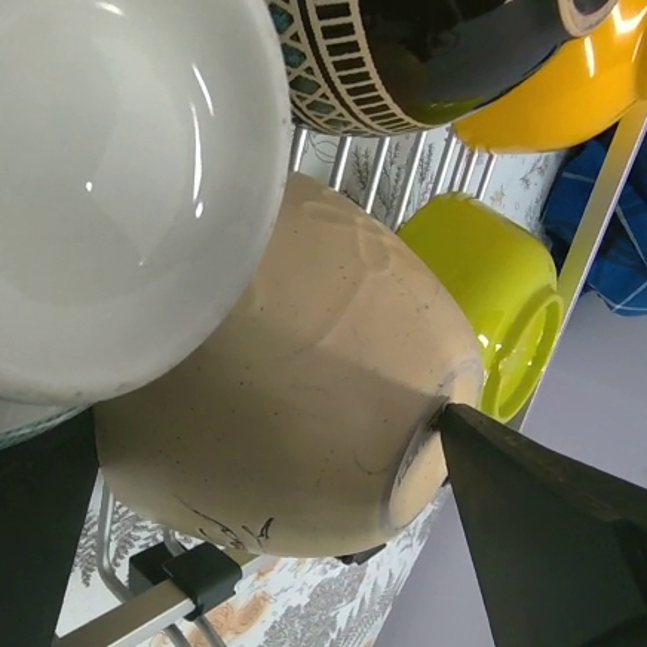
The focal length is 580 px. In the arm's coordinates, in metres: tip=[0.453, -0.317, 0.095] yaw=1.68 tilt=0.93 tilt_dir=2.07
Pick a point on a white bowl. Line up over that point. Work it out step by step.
White bowl: pixel (52, 162)
Spot straight below the gripper: (270, 417)
Offset right in the image ~ -0.062 m
Offset up in the image ~ 0.082 m
Image right, in the arm's axes = (cos(yaw), sin(yaw)) = (cos(1.68), sin(1.68)) = (-0.109, 0.994)
Image up, in the arm's axes = (-sin(yaw), cos(yaw)) = (-0.994, -0.109)
Move = offset right * image right + offset up * image up = -0.062 * (-0.109, 0.994) + 0.082 * (-0.994, -0.109) = (-0.075, -0.071) m
Target = tip + move = (0.453, -0.317) + (-0.075, -0.071) = (0.378, -0.388) m
Distance to move = sqrt((-0.075)**2 + (-0.071)**2) = 0.103 m
Lined up to begin with (within 0.02 m)? 0.103 >= 0.02, so no
